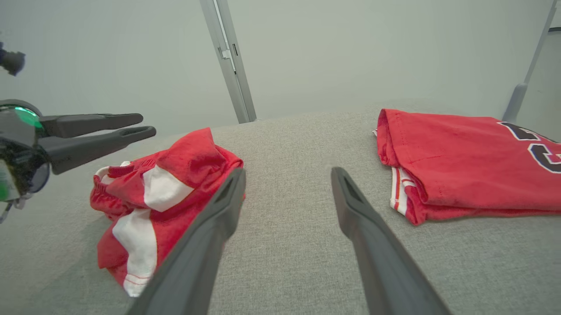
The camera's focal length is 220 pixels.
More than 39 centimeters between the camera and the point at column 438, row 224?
nope
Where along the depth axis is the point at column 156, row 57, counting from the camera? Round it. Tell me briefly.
69 centimeters or so.
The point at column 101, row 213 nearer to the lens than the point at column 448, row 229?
nope
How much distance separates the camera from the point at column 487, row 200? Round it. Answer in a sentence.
It's about 19 centimeters away.
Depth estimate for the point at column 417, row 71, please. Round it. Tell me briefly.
Somewhere near 71 centimeters.
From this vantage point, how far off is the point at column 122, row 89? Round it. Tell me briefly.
Roughly 75 centimeters from the viewpoint.
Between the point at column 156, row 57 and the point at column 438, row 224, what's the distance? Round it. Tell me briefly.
Somewhere around 83 centimeters.
